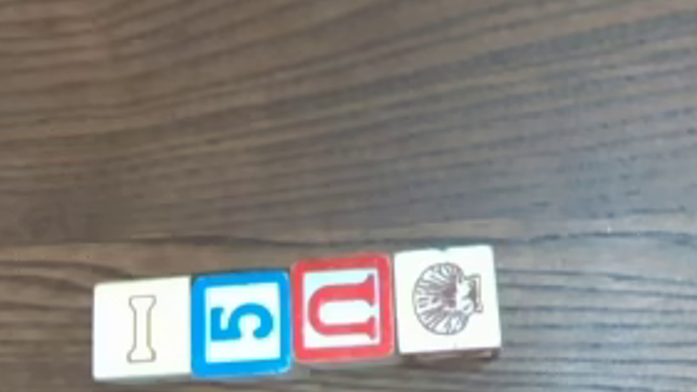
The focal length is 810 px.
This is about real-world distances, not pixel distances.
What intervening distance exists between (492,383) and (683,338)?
62 mm

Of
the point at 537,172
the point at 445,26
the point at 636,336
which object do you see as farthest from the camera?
the point at 445,26

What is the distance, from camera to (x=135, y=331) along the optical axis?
0.242m

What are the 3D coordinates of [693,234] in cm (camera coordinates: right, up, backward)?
(11.1, -1.2, -25.2)

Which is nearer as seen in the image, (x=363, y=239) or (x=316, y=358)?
(x=316, y=358)

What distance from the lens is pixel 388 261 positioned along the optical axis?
23.5 cm

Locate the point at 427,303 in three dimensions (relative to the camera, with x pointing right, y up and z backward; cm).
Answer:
(2.3, -3.1, -23.0)

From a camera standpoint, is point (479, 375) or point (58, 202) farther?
point (58, 202)

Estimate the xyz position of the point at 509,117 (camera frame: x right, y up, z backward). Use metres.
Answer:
(0.055, 0.026, -0.273)

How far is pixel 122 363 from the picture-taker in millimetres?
240

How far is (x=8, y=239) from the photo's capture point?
0.292 m

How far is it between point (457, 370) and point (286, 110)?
10.8 cm

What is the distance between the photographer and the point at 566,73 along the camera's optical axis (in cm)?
27.5

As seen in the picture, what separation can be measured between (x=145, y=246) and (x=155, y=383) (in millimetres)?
47

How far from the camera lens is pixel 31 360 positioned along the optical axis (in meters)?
0.277

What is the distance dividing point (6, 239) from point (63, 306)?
3.4cm

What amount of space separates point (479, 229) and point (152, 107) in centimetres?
12.5

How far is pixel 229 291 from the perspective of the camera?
0.241 metres

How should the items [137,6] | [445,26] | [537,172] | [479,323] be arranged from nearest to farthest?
[479,323]
[537,172]
[445,26]
[137,6]

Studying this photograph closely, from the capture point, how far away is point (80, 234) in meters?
0.288

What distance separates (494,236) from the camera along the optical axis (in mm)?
263
